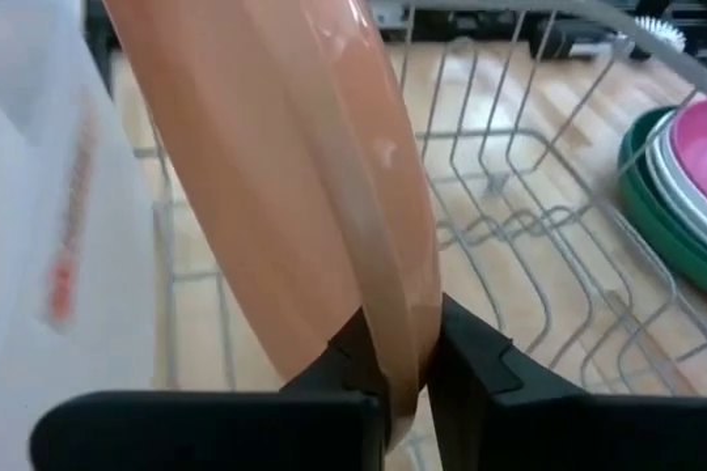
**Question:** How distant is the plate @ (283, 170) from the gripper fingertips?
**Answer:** About 6.5 cm

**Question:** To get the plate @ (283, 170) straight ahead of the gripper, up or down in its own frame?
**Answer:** Up

